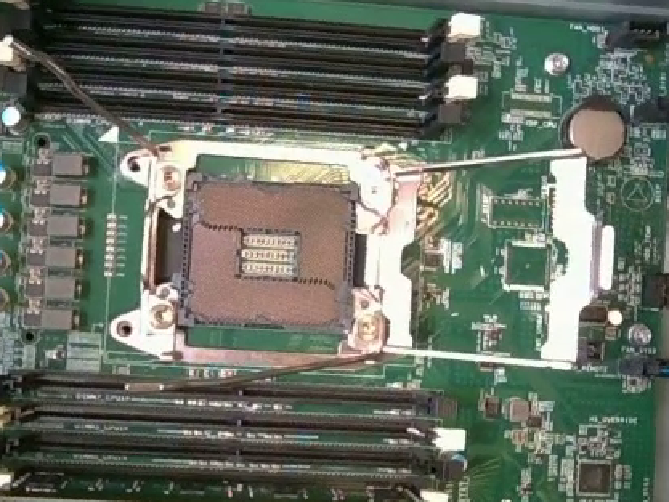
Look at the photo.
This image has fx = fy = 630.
How do I get the motherboard at (535,259) to the location of the CPU socket at (271,254)? Answer in camera directions: left/right, up/down, forward/back. A rough figure will do.

0.09 metres to the left; 0.00 metres up; 0.01 metres back

Is the CPU socket too wide to fit in the gripper, which opens to 0.04 metres?

yes

